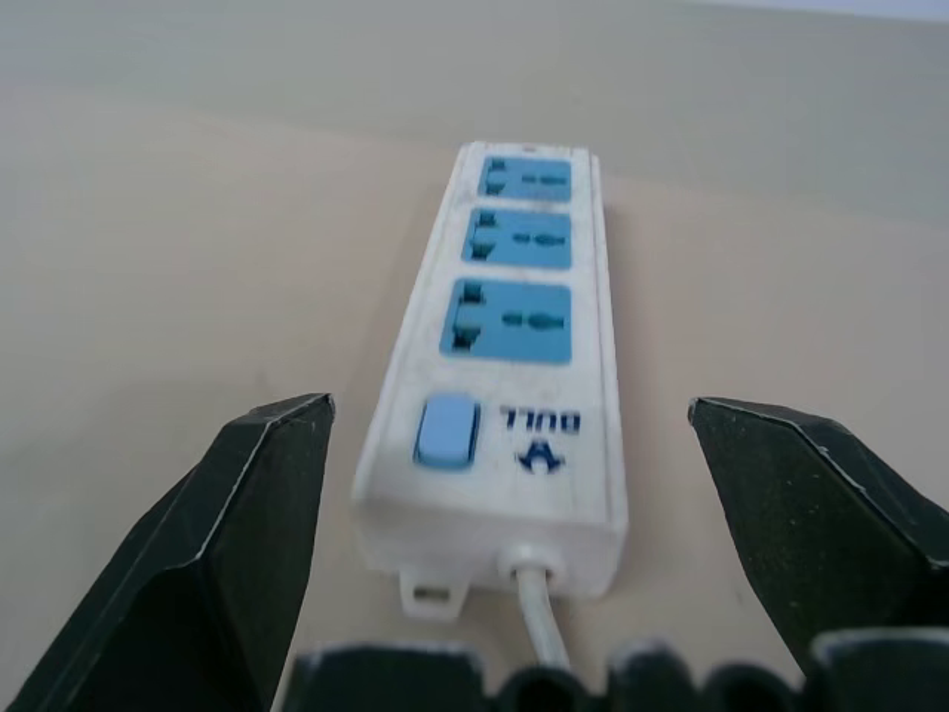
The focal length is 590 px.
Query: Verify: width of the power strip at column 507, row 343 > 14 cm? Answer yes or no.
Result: No.
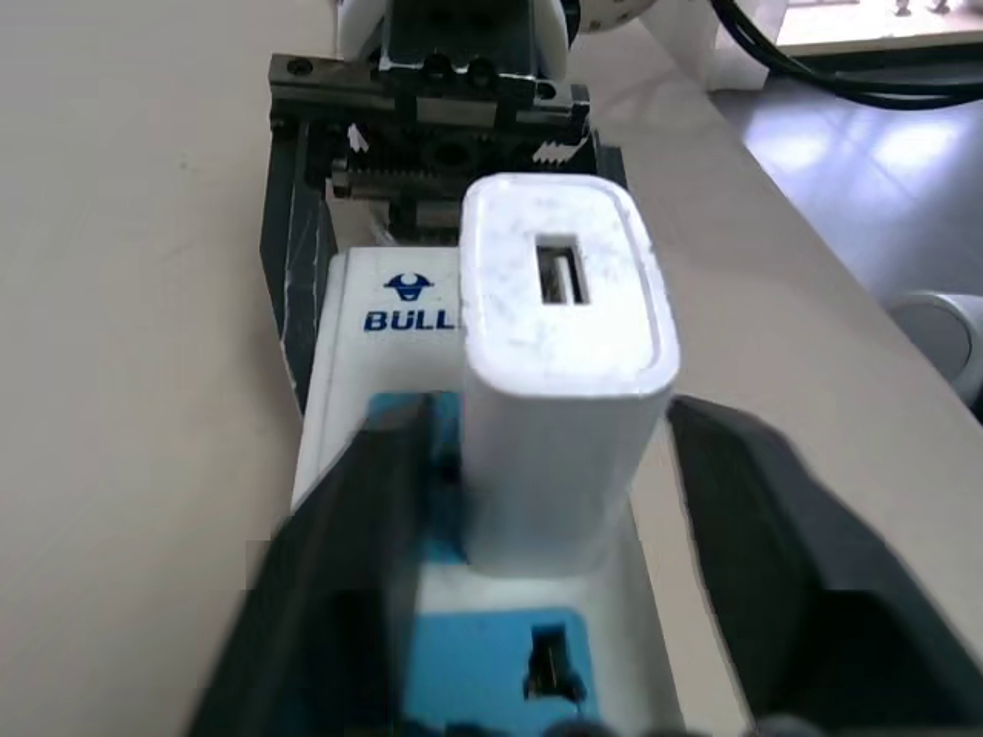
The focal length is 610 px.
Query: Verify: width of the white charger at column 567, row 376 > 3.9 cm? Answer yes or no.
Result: No.
